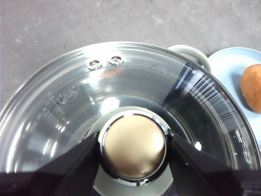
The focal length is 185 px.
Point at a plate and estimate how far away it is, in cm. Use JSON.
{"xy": [228, 69], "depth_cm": 36.4}
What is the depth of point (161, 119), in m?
0.136
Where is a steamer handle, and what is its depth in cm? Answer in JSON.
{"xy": [191, 53], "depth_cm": 22.9}
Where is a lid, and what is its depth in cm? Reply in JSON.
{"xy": [73, 102], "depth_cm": 20.9}
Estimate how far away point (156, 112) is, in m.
0.224
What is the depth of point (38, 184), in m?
0.068
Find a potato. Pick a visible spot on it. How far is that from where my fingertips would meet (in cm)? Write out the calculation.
Where the fingertips would meet: at (133, 135), depth ≈ 13.3 cm
Potato: at (251, 87), depth ≈ 31.3 cm
Ahead = object depth - fingertip depth = 31.3 - 13.3 = 18.0 cm
Right of the fingertips ≈ 19.9 cm
Down from the fingertips ≈ -4.5 cm
Straight-line distance = √(ahead² + right² + down²) = √(18.0² + 19.9² + (-4.5)²) = 27.2 cm
